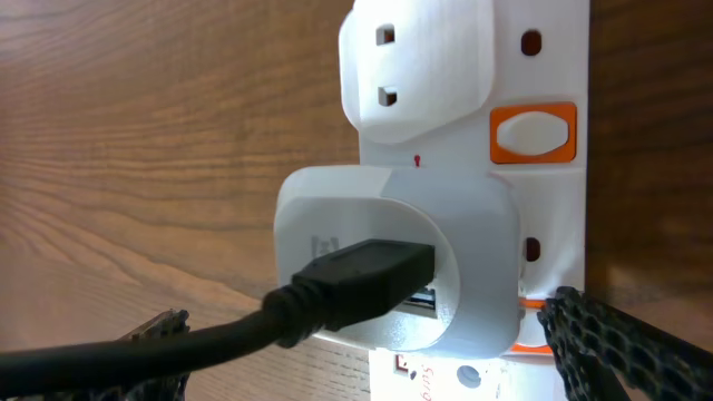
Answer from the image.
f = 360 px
planar fingertip move to the white adapter seen at (x=464, y=68) (millimetres; count right and up as positive): 31, 62
gripper approach distance the white adapter seen at (x=464, y=68) (millimetres): 34
